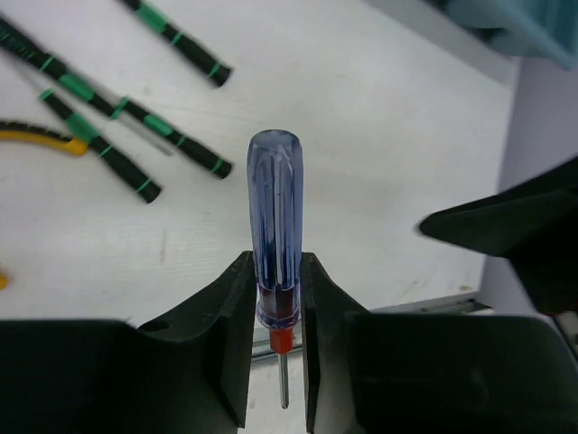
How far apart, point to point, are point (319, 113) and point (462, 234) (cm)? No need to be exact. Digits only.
22
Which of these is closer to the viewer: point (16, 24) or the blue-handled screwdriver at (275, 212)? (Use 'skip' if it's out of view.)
blue-handled screwdriver at (275, 212)
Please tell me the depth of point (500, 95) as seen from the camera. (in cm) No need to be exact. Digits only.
59
